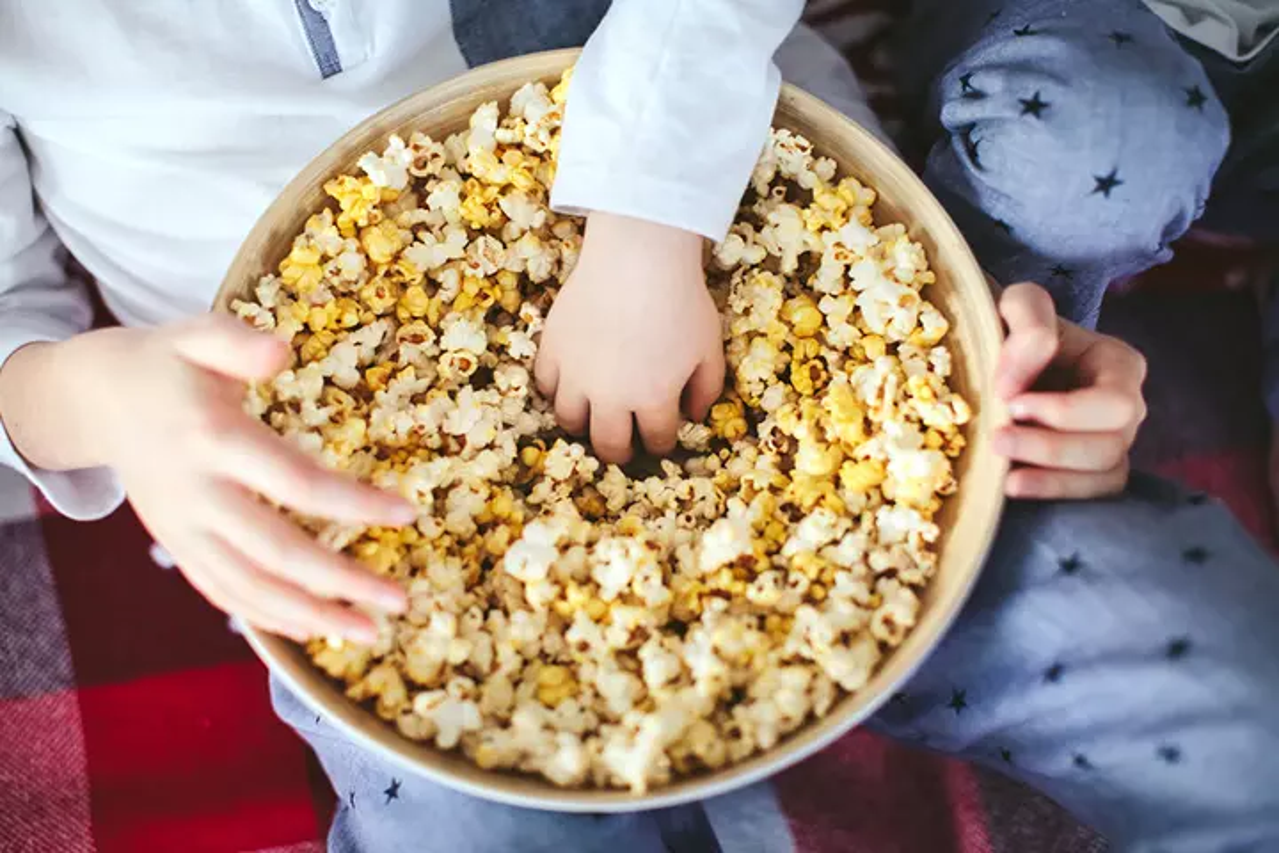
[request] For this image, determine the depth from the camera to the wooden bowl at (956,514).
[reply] That's 691 mm.
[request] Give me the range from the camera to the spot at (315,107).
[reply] Roughly 778 mm from the viewpoint.
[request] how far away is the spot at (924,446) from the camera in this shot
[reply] Around 698 mm.
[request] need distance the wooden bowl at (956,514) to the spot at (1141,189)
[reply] It comes to 157 mm.
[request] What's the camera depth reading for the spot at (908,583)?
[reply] Close to 685 mm.
